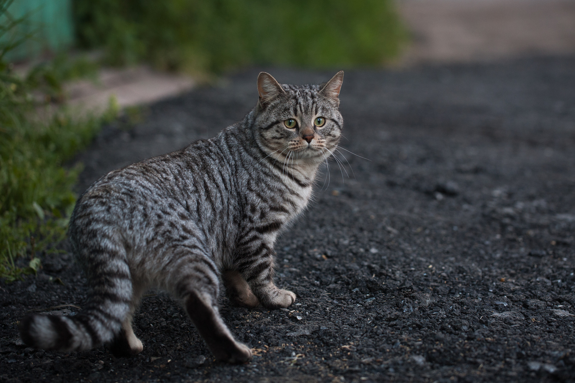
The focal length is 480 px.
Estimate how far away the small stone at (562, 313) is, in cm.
285.0
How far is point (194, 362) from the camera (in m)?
2.50
